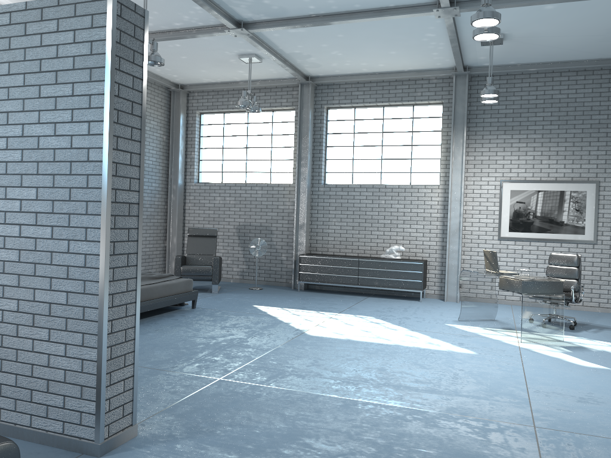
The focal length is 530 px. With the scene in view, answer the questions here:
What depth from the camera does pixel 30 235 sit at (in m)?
3.01

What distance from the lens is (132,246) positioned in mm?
3037

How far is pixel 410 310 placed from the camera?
7.97 m

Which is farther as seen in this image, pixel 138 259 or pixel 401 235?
pixel 401 235

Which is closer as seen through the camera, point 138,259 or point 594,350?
point 138,259

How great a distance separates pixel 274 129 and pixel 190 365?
681 cm

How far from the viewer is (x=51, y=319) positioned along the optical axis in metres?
2.96

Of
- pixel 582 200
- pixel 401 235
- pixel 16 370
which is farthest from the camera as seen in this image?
pixel 401 235

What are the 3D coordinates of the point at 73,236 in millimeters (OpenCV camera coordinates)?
(-1275, 41, 2902)

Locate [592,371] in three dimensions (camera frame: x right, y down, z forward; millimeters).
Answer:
(2664, 1325, 4906)

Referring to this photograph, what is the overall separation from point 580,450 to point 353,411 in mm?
1399

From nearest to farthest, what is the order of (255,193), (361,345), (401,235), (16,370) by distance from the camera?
1. (16,370)
2. (361,345)
3. (401,235)
4. (255,193)

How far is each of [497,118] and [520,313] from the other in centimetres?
331

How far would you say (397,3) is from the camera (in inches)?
255

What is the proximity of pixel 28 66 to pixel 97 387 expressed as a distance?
1.84m

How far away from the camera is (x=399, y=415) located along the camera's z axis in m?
3.62

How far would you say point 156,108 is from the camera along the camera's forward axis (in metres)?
10.6

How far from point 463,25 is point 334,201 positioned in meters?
3.97

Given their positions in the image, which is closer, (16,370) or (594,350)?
(16,370)

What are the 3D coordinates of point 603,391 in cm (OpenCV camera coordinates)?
(243, 133, 432)

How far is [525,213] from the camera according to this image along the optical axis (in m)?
8.86

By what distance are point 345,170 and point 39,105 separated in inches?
296

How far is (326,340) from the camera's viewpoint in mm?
5817
